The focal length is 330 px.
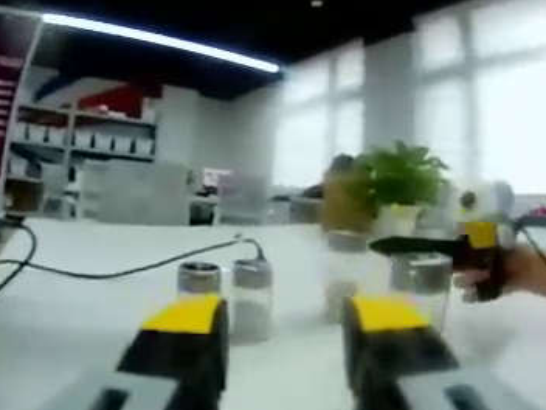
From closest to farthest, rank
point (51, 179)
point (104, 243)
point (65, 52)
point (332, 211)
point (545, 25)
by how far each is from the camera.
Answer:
1. point (104, 243)
2. point (332, 211)
3. point (545, 25)
4. point (51, 179)
5. point (65, 52)

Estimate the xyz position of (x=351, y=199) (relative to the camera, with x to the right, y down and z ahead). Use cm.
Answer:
(30.5, -1.8, 123.7)

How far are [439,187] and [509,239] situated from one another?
0.88 metres

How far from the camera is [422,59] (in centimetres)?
268.9

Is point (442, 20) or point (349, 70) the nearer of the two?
point (442, 20)

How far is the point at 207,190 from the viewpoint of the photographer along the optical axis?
3500 millimetres

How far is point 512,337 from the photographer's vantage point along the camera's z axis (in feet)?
0.99

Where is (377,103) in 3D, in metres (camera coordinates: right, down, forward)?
(1.125, -1.068, 3.207)

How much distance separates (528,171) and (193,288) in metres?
2.63

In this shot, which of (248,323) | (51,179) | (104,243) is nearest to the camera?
(248,323)

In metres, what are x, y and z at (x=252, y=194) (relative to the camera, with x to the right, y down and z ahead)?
(-0.203, -0.097, 3.131)

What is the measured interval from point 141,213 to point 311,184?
278.2cm

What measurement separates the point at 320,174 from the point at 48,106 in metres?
4.41

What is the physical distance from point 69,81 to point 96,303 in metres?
5.44

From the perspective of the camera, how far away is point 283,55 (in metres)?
4.33

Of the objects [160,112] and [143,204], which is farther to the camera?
[160,112]

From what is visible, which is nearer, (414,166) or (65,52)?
(414,166)

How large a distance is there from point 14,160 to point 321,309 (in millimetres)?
5308

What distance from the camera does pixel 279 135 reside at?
469.6 centimetres

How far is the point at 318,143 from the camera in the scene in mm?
4014

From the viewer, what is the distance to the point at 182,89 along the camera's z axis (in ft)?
17.19

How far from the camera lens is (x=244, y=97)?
18.428 ft

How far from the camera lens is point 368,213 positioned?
1205 millimetres
